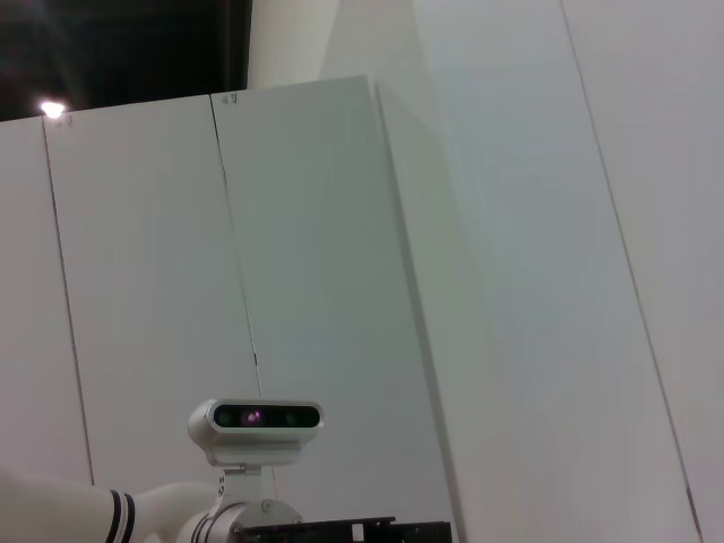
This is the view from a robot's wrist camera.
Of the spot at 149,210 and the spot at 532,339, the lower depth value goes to the spot at 532,339.
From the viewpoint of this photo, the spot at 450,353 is 1.32 meters away.
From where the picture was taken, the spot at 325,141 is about 1.54 meters away.
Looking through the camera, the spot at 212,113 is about 1.52 meters away.
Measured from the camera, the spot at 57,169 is 1.47 meters away.
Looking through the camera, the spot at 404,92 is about 1.34 meters away.
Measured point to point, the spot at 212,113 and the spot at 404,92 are 0.45 meters apart.
